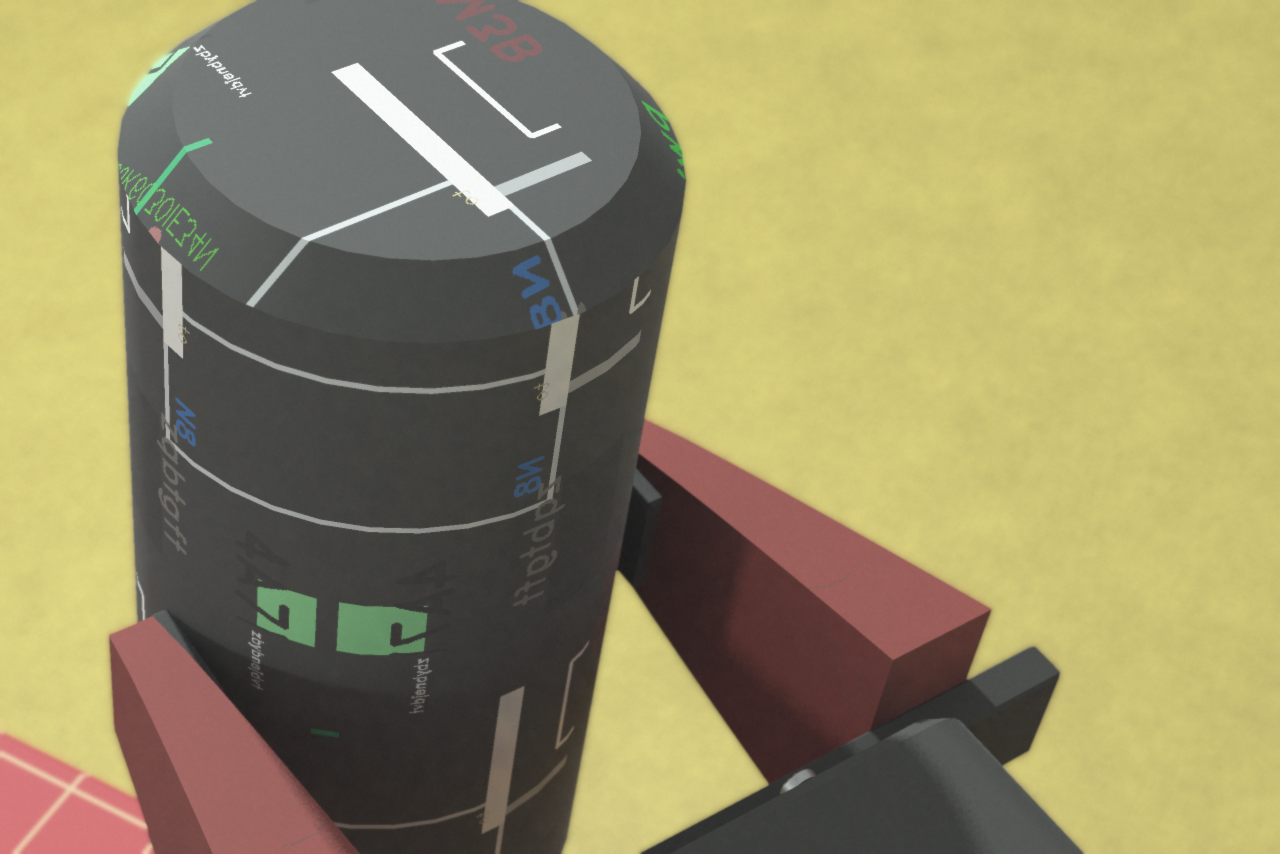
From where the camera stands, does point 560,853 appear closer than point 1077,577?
Yes

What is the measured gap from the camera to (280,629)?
0.866 ft

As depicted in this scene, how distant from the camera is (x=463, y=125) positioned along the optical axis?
0.25 m

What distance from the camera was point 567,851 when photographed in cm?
160.1

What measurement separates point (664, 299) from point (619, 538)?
40 millimetres

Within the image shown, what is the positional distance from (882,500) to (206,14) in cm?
95.7

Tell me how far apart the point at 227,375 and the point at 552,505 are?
41 millimetres

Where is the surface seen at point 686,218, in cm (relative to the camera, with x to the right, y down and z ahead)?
(4.3, -19.2, 206.5)

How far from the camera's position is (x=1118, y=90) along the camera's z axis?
2.16 metres

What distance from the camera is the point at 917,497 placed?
181.5cm

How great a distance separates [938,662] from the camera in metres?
0.28

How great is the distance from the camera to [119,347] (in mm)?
1988

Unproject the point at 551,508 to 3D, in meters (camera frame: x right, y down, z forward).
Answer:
(-0.010, 0.009, 0.258)

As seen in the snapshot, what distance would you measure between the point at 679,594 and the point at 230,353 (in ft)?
0.30

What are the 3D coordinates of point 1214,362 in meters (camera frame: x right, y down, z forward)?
(0.487, -0.055, 1.901)

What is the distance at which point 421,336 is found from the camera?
23.0 cm

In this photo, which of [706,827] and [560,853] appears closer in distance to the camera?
[706,827]

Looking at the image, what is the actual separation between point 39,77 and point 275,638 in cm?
211.4

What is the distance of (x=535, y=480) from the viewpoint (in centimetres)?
25.2

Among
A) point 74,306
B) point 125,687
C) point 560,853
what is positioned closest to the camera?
point 125,687

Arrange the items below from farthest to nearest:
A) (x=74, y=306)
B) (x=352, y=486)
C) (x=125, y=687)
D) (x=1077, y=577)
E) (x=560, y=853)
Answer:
(x=74, y=306) → (x=1077, y=577) → (x=560, y=853) → (x=125, y=687) → (x=352, y=486)

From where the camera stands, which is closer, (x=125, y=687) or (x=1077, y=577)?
(x=125, y=687)
